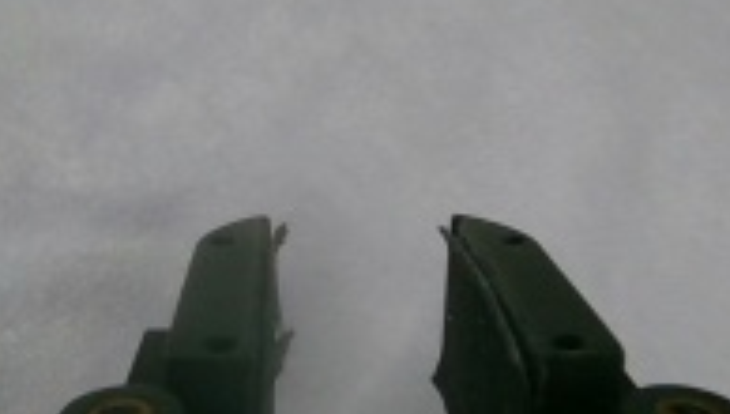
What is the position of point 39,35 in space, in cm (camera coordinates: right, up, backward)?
(-6.3, 3.3, -15.2)

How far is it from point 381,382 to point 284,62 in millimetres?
75

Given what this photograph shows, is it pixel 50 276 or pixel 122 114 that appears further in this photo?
pixel 122 114

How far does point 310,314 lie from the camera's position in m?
0.145

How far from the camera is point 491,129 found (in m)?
0.194

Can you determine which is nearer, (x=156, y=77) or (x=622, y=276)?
(x=156, y=77)

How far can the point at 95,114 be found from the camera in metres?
0.146

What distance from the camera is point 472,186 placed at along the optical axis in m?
0.182

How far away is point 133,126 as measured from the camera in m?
0.150

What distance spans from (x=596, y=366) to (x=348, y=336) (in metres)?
0.074

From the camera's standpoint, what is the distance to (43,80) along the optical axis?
145 mm

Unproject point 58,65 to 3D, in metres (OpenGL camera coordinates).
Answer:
(-0.058, 0.027, -0.149)

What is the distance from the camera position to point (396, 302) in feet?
0.512

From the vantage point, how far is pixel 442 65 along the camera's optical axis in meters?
0.198

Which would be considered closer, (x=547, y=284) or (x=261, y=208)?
(x=547, y=284)

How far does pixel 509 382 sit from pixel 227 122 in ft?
0.322

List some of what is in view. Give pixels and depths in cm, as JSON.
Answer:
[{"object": "towel", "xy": [238, 9], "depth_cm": 17.9}]

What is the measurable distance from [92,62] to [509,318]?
106 mm
